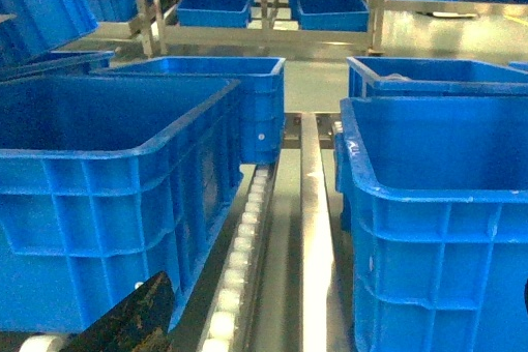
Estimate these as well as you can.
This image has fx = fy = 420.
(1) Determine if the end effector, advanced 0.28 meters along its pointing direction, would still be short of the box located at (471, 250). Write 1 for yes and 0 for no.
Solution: 0
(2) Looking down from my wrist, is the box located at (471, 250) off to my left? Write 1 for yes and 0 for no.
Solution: 0
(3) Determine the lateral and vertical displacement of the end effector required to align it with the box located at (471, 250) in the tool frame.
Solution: right 0.085 meters, then down 0.085 meters
